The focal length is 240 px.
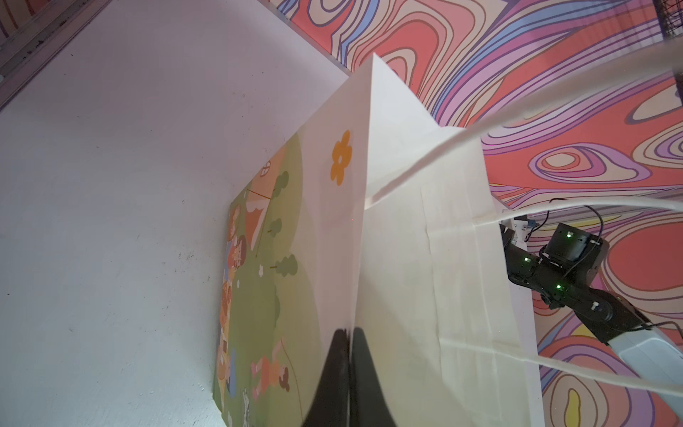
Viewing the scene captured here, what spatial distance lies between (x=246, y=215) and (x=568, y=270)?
526mm

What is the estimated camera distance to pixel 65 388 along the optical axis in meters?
0.211

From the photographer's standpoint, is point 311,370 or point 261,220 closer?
point 311,370

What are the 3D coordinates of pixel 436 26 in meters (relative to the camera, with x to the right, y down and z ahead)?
(0.170, -0.316, 0.439)

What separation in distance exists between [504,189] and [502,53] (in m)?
0.450

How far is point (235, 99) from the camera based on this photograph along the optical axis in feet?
1.172

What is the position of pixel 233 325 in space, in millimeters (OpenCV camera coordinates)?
(-96, 94, 208)

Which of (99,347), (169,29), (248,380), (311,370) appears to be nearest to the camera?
(311,370)

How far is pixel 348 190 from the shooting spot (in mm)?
104

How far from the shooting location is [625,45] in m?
0.409

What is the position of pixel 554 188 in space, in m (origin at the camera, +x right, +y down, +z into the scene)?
(0.646, -0.061, 0.731)

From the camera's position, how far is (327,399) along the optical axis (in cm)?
6.3

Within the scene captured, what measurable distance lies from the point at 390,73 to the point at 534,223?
986mm

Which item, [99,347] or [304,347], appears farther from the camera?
[99,347]

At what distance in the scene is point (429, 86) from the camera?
0.537 meters

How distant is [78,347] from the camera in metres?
0.220

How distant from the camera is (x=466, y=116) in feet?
1.910

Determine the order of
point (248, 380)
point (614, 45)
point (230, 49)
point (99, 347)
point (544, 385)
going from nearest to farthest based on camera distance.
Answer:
1. point (248, 380)
2. point (99, 347)
3. point (230, 49)
4. point (614, 45)
5. point (544, 385)

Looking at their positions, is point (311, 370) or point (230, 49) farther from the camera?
point (230, 49)

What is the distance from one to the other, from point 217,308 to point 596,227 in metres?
1.040

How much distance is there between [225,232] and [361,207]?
10.57 inches

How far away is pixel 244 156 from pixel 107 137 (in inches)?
5.68

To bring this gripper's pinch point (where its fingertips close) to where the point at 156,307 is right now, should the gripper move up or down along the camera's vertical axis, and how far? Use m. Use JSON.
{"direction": "down", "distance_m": 0.046}

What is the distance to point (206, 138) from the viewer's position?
1.058 feet

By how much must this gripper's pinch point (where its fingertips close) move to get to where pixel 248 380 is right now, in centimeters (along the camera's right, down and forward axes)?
(-6.5, 5.9, 7.0)

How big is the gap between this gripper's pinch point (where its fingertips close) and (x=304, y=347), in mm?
27

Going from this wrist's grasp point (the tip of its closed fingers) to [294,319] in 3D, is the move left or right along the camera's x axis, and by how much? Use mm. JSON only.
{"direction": "left", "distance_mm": 25}
